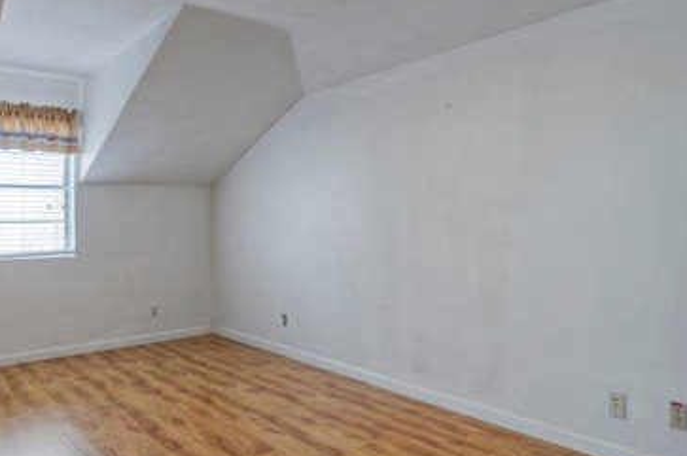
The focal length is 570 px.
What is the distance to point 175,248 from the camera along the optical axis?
5.81 metres

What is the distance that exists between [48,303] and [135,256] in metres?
0.91

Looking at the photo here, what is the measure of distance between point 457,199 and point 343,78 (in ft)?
4.58

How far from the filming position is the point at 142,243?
5.58 metres

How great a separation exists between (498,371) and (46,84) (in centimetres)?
443

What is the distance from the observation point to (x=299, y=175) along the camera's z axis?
493cm

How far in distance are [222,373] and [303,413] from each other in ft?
3.76

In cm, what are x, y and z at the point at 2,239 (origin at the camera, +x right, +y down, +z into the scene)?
(-298, 10, 477)

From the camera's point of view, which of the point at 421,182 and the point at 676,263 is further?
the point at 421,182

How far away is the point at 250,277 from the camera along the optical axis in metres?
5.56

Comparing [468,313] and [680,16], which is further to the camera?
[468,313]

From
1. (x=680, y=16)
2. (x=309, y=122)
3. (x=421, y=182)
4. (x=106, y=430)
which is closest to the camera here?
(x=680, y=16)

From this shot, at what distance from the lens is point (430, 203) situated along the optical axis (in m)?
3.85

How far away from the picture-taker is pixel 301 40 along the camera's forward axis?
4098mm

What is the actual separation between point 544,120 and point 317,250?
217 cm

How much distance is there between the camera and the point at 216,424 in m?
3.43

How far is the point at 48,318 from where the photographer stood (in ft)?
16.2

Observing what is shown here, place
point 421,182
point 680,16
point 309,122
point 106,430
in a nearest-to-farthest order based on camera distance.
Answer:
point 680,16 → point 106,430 → point 421,182 → point 309,122

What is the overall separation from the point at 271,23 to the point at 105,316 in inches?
127

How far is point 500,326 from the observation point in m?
3.47

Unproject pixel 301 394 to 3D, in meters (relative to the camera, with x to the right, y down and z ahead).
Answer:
(-0.31, 1.17, 4.04)

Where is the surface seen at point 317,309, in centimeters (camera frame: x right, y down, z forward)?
(-24, 68, 479)

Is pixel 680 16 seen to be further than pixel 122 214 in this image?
No
